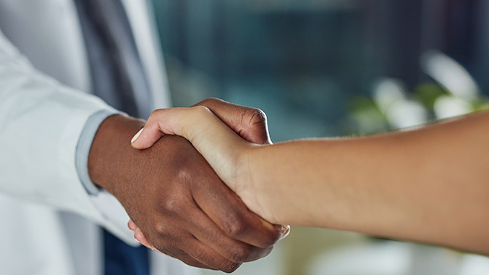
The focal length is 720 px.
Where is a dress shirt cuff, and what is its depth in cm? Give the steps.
Pixel: (87, 145)
Endpoints: (85, 189), (98, 111)
Size in pixels = sqrt((98 - 85)^2 + (189 - 111)^2) = 79 px
Real size: about 7.0 cm
Depth = focal length * real size / size in pixels = 720 * 7.0 / 79 = 63.8 cm
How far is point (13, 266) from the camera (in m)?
0.800
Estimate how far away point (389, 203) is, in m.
0.482
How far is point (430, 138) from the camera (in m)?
0.468
